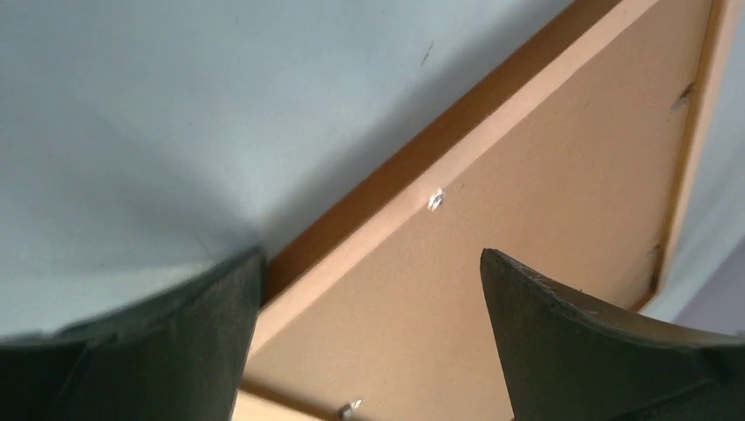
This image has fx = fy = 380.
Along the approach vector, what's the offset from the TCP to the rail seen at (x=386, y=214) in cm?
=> 1.3
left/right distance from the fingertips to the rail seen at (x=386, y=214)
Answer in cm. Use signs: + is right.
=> 0.7
